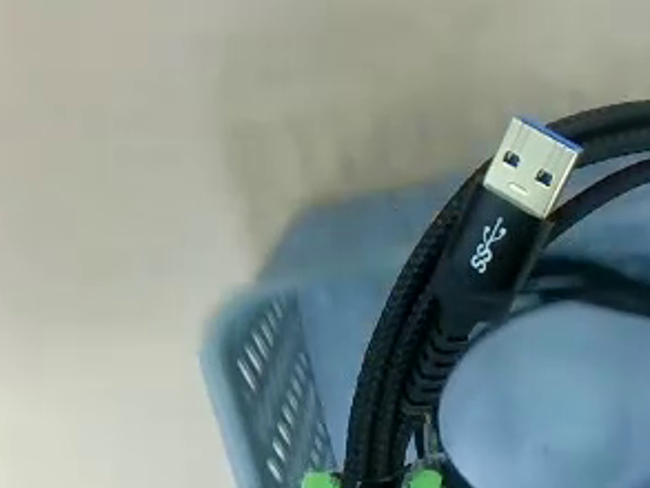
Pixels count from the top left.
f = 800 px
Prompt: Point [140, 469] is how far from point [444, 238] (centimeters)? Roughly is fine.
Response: approx. 30 centimeters

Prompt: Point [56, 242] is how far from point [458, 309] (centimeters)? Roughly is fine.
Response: approx. 26 centimeters

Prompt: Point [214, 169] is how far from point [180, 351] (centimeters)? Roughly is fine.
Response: approx. 9 centimeters

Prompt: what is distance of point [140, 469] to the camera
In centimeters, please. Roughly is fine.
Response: approx. 38 centimeters

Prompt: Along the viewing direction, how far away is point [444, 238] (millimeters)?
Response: approx. 127 millimeters

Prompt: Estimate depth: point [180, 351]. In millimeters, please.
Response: approx. 360 millimeters

